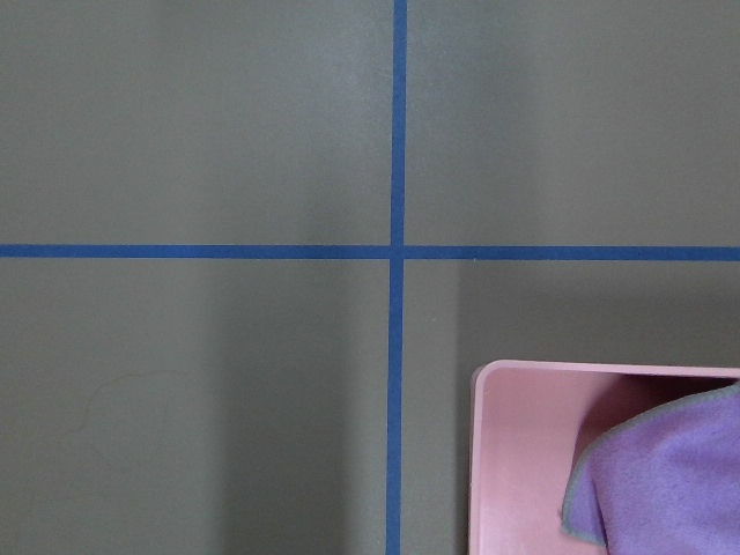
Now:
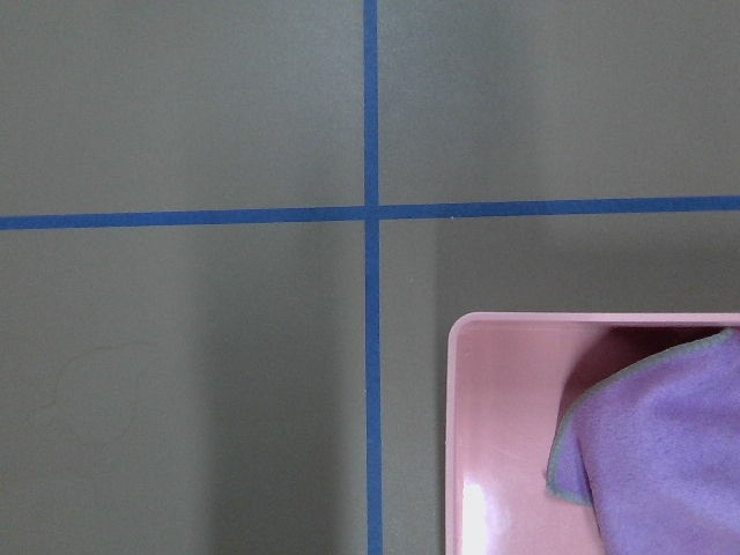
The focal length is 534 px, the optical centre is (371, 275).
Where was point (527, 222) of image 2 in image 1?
[547, 266]
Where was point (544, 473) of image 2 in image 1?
[559, 512]
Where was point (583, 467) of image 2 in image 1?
[597, 508]
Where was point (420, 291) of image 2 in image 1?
[441, 330]
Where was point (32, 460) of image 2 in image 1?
[60, 483]
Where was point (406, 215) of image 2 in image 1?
[430, 256]
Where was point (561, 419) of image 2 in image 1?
[576, 460]
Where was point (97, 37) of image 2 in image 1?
[137, 76]
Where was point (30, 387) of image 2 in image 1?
[60, 412]
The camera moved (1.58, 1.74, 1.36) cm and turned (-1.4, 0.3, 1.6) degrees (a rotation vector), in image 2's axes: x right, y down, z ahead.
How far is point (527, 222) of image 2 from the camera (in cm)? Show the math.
Match in image 1: (547, 266)
Lens distortion: small
Corrected for the turn = (547, 266) rotated by (1.4, -0.3, -1.6) degrees = (544, 248)
Parallax in y = 248 - 222 = 26 px
Pixels from centre = 248 - 275 = -27 px
Depth = (focal length × move down - pixels from centre × move ahead) / parallax = (534 × 1.74 - (-27) × 1.36) / 26 = (929.16 - (-36.72)) / 26 = 965.88 / 26 = 37.1 cm
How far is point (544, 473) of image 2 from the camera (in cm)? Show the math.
Match in image 1: (559, 512)
Lens distortion: small
Corrected for the turn = (559, 512) rotated by (1.4, -0.3, -1.6) degrees = (560, 491)
Parallax in y = 491 - 473 = 18 px
Pixels from centre = 491 - 275 = 216 px
Depth = (focal length × move down - pixels from centre × move ahead) / parallax = (534 × 1.74 - 216 × 1.36) / 18 = (929.16 - 293.76) / 18 = 635.4 / 18 = 35.3 cm
